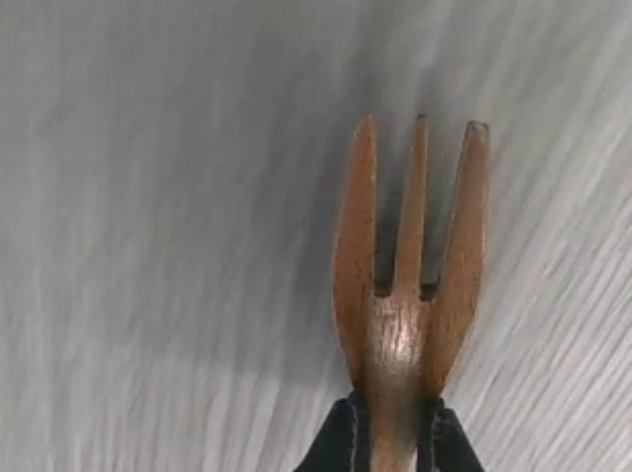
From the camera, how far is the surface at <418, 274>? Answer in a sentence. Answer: The range from the camera to the surface at <418, 274> is 12.4 centimetres.
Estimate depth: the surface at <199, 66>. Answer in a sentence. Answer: Looking through the camera, the surface at <199, 66> is about 11.8 centimetres away.
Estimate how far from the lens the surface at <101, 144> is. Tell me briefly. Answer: The surface at <101, 144> is at a depth of 12.8 centimetres.
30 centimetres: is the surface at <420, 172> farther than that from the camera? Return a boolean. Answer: False
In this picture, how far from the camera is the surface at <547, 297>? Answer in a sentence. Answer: Along the camera's viewing axis, the surface at <547, 297> is 13.5 centimetres out.
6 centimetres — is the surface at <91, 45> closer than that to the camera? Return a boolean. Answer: False
